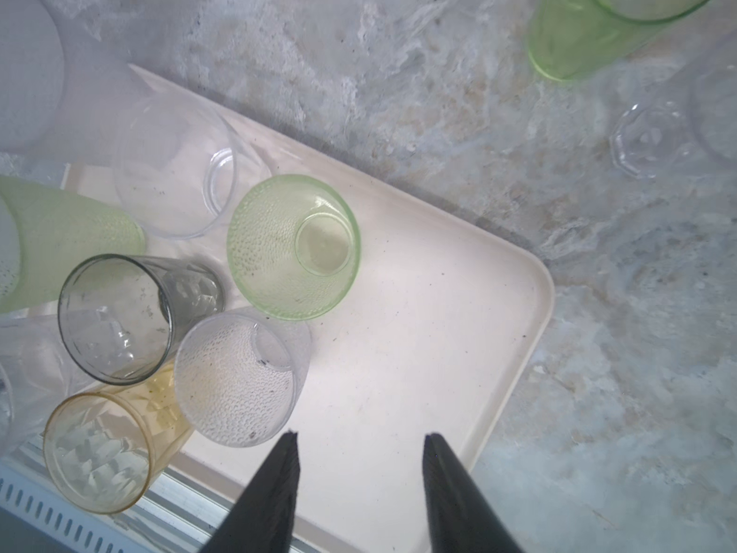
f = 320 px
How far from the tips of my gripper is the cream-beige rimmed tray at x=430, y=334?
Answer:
Approx. 0.160 m
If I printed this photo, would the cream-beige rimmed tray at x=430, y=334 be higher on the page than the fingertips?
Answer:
Yes
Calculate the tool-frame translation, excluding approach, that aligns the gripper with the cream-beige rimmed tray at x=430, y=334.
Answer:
Right 0.055 m, down 0.064 m
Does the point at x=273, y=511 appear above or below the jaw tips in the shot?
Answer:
Below
